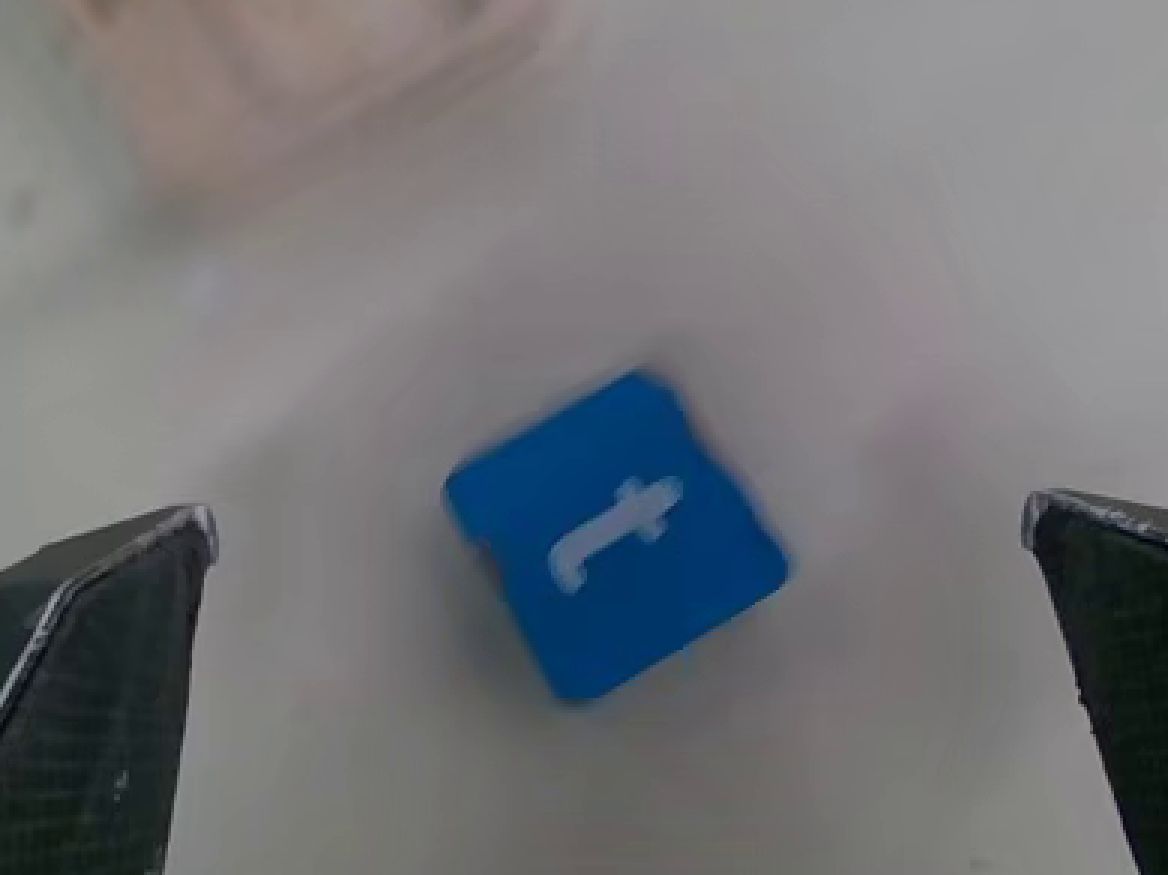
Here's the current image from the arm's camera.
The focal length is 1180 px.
Planning a pinch grasp on the small blue square at pixel (621, 540): how wide is it in cm? Return JSON.
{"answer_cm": 3}

From the camera, how far is the small blue square at pixel (621, 540) in cm? Return JSON.
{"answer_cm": 13}

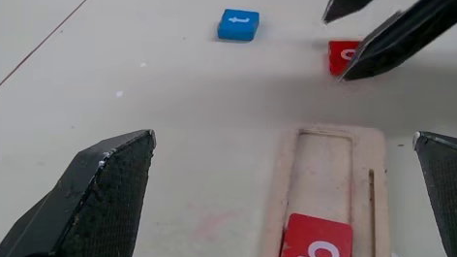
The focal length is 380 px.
From the camera, how far is the red letter block at pixel (318, 244) in cm? Return JSON.
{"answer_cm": 18}

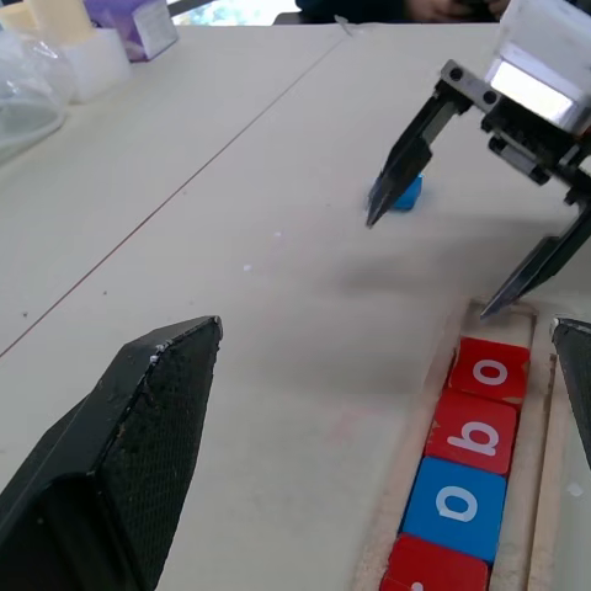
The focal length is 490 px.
From the camera, how far is the red letter block at pixel (472, 434) in cm? Return JSON.
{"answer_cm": 19}

